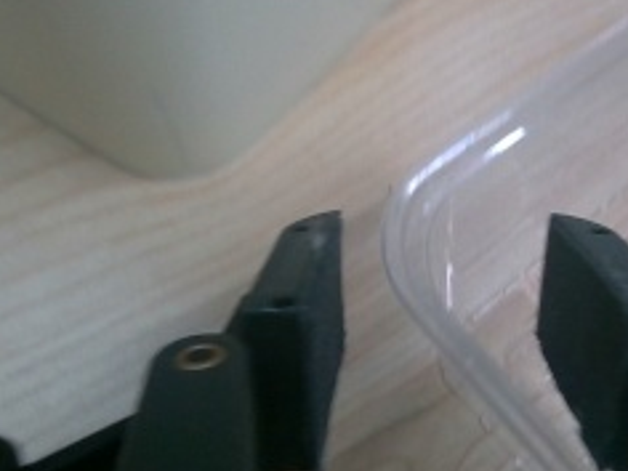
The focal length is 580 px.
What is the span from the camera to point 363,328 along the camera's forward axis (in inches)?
5.73

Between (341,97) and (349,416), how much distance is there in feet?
0.314

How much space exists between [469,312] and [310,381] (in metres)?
0.078

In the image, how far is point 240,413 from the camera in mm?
63

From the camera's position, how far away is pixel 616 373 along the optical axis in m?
0.072

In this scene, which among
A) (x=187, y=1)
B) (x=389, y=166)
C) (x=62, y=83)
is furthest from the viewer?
(x=389, y=166)

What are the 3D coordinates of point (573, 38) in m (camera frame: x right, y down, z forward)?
(0.089, -0.068, 0.188)

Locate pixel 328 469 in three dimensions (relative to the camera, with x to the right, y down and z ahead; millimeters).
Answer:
(4, 53, 131)

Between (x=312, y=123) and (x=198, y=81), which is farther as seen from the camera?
(x=312, y=123)

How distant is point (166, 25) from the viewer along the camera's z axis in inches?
4.68

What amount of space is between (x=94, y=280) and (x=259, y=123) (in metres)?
0.060

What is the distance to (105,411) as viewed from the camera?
0.140 metres

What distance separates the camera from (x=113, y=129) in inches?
5.89

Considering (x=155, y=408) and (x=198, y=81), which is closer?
(x=155, y=408)

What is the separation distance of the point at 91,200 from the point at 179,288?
37 mm

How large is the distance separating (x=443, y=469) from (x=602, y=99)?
125 millimetres

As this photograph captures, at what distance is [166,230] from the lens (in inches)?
6.32

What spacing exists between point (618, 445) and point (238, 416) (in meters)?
0.051

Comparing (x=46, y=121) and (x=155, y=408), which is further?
(x=46, y=121)

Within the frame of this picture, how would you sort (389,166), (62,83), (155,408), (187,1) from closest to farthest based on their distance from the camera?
(155,408) → (187,1) → (62,83) → (389,166)

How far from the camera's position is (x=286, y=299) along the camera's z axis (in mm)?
81

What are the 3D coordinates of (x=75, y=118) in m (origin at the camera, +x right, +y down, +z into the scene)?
(-0.061, -0.030, 0.159)

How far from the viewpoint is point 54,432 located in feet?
0.454
